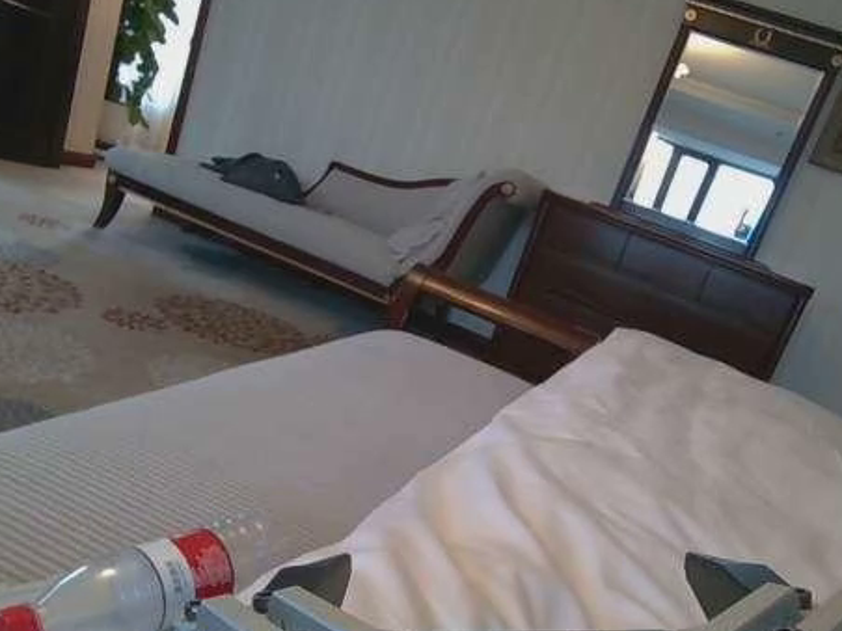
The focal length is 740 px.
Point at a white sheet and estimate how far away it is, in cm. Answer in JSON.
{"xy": [557, 522], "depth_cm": 51.0}
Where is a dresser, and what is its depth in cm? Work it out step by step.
Position in the image: (598, 268)
Edges: (527, 243), (788, 338)
Size in pixels = sqrt((788 - 527)**2 + (338 - 243)**2) = 278 px
Physical size ~ 110.4 cm
Distance from the camera = focal length * physical size / size in pixels = 740 * 110.4 / 278 = 293.9 cm
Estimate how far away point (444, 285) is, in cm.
171.8
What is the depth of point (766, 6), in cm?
304.4
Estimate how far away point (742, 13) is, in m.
3.015
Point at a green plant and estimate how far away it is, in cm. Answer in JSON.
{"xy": [135, 45], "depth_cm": 462.1}
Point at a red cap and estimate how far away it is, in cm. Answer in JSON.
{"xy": [15, 628], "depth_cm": 42.9}
